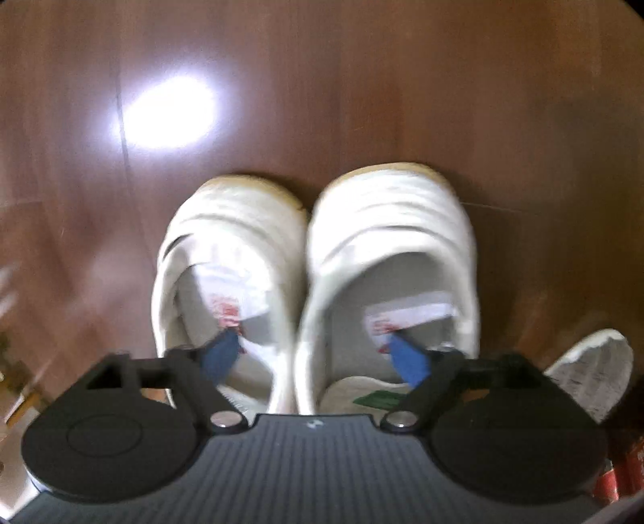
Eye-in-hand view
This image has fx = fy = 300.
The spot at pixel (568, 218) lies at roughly 14 centimetres from the camera.
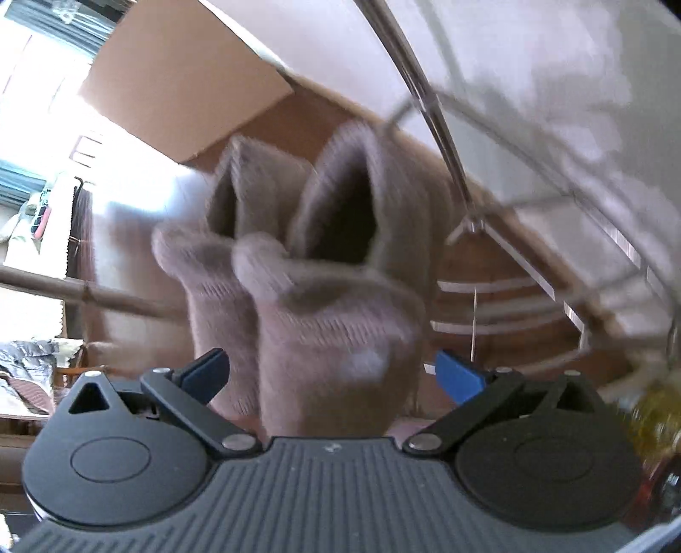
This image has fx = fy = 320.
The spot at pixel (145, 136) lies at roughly 112 centimetres from the camera.
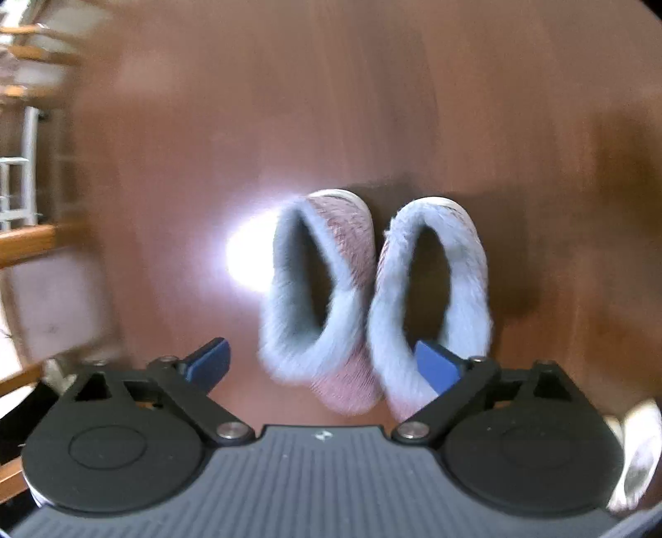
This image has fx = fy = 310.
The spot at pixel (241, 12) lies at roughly 29 centimetres from the camera.
